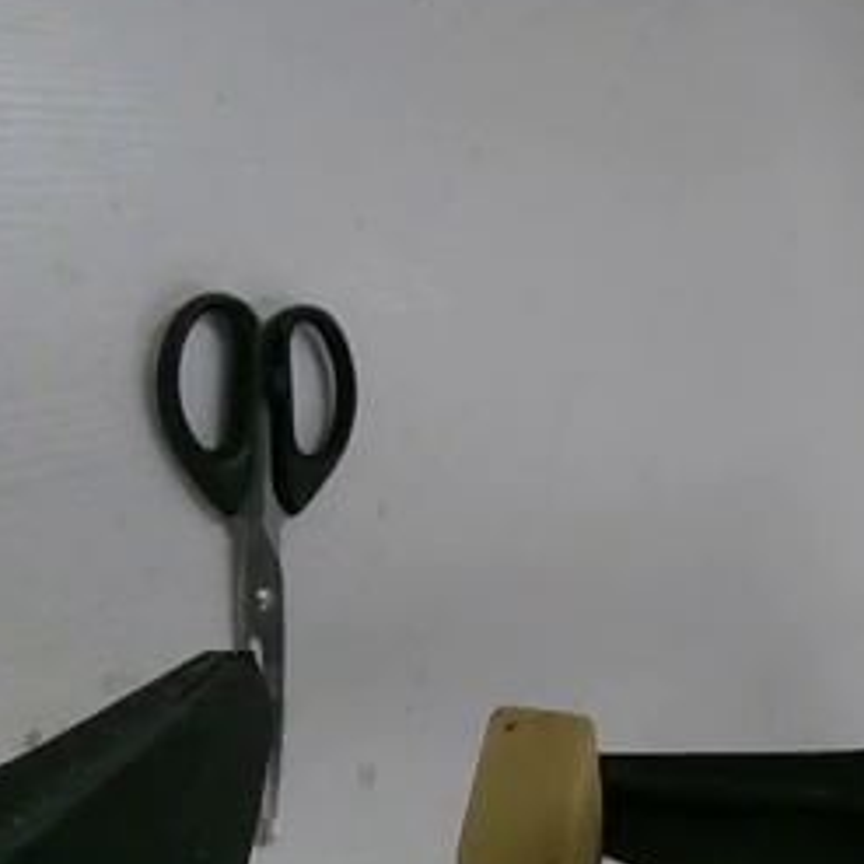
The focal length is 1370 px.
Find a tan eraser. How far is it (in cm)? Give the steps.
Location: (533, 806)
Edges: (463, 827), (599, 827)
Size in pixels = 599 - 463 = 136 px
Physical size ≈ 1.6 cm
Distance = focal length · physical size / size in pixels = 1370 · 1.6 / 136 = 16.1 cm
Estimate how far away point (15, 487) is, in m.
0.343
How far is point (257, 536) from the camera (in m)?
0.393
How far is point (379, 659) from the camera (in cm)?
43.1
